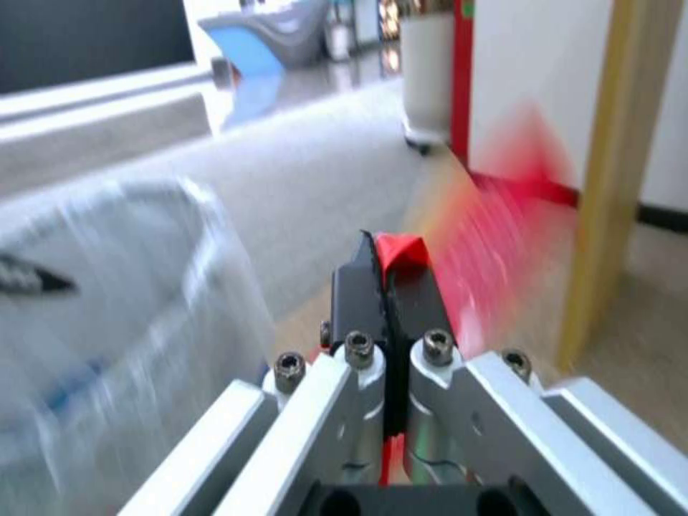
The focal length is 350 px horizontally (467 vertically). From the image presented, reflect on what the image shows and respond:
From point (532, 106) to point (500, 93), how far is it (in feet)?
0.377

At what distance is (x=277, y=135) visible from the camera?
2.407 metres

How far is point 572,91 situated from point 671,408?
2.456 feet

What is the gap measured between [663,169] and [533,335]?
1.954ft

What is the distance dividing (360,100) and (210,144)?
131.0 cm

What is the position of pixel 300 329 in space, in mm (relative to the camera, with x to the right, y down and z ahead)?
(-110, 130, 848)

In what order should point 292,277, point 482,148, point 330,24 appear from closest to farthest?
point 292,277
point 482,148
point 330,24

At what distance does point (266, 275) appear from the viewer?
3.451 feet

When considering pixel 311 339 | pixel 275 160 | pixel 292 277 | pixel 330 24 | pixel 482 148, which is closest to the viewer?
pixel 311 339

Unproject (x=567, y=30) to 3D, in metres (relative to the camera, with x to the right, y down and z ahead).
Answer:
(0.652, -0.502, 1.007)

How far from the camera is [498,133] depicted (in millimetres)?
1230

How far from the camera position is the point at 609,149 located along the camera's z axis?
1.656 ft

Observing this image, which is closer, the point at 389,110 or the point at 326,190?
the point at 326,190

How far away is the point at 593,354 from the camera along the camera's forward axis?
67.2 centimetres

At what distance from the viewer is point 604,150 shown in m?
0.506

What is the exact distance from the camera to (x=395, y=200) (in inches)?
53.57

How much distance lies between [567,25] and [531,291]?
629mm

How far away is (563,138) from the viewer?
108.8cm

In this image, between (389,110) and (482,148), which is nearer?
(482,148)

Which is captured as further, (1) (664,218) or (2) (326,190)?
(2) (326,190)

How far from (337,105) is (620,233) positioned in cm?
252.4

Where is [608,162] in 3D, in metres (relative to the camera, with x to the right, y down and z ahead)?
(0.394, -0.108, 0.514)

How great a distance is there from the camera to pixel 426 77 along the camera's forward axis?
155.8cm
